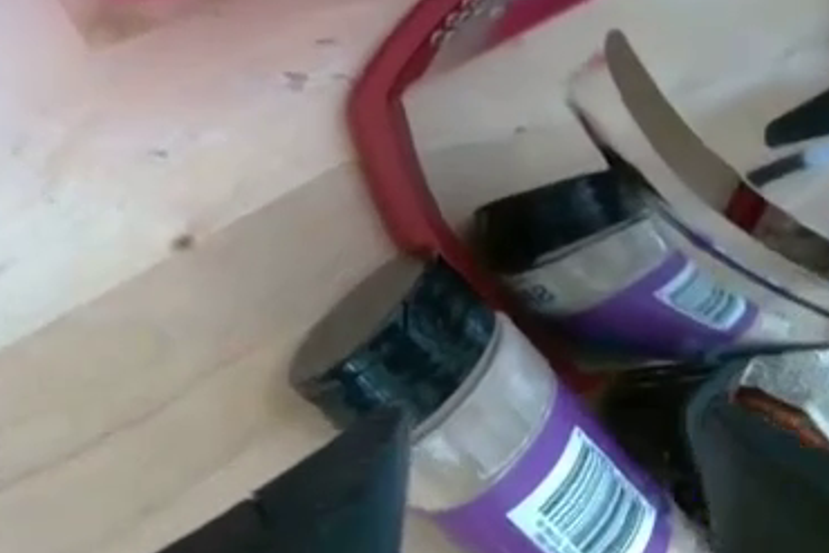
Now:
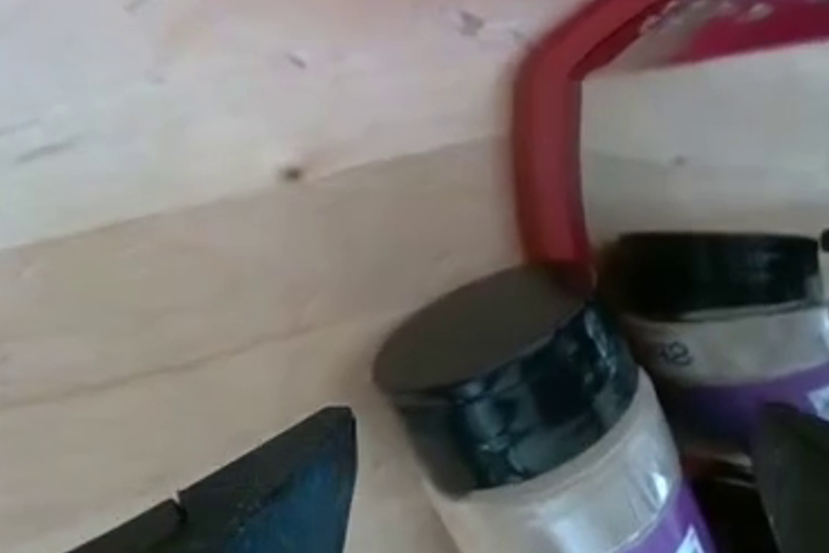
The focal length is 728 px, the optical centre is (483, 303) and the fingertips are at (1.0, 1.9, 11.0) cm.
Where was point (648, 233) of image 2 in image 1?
[498, 201]
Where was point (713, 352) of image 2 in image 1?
[569, 283]
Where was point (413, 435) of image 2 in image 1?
[329, 416]
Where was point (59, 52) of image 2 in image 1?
out of view
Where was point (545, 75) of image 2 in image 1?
[368, 101]
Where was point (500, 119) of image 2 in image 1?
[344, 148]
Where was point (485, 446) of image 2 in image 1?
[379, 406]
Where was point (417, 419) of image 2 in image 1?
[326, 402]
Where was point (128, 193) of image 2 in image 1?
[56, 294]
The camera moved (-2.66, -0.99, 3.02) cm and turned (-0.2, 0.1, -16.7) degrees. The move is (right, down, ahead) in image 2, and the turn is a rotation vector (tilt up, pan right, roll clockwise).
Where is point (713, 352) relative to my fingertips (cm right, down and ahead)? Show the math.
Same point in image 1: (569, 283)
Lens distortion: small
Corrected for the turn = (569, 283) rotated by (0.2, -0.1, 16.7) degrees = (570, 306)
Parallax in x = 570 - 713 = -143 px
Pixels from centre = 570 - 483 = 87 px
Depth = (focal length × move right - pixels from centre × move ahead) / parallax = (728 × (-2.66) - 87 × 3.02) / (-143) = (-1936.48 - 262.74) / (-143) = -2199.22 / (-143) = 15.4 cm
Right of the camera = (x - centre x) × depth / focal length = (713 - 483) × 15.4 / 728 = 4.9 cm
Down from the camera = (y - centre y) × depth / focal length = (352 - 303) × 15.4 / 728 = 1.0 cm
Offset = (right, down, depth) - fingertips = (4.9, 1.0, 15.4) - (1.0, 1.9, 11.0) = (3.9, -0.9, 4.4) cm
Would the fingertips close on that exact spot? no
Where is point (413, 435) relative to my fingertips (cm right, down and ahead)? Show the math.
Same point in image 1: (329, 416)
Lens distortion: small
Corrected for the turn = (329, 416) rotated by (0.2, -0.1, 16.7) degrees = (302, 364)
Parallax in x = 302 - 413 = -111 px
Pixels from centre = 302 - 483 = -181 px
Depth = (focal length × move right - pixels from centre × move ahead) / parallax = (728 × (-2.66) - (-181) × 3.02) / (-111) = (-1936.48 - (-546.62)) / (-111) = -1389.86 / (-111) = 12.5 cm
Right of the camera = (x - centre x) × depth / focal length = (413 - 483) × 12.5 / 728 = -1.2 cm
Down from the camera = (y - centre y) × depth / focal length = (435 - 303) × 12.5 / 728 = 2.3 cm
Offset = (right, down, depth) - fingertips = (-1.2, 2.3, 12.5) - (1.0, 1.9, 11.0) = (-2.2, 0.4, 1.5) cm
Would the fingertips close on that exact spot? maybe
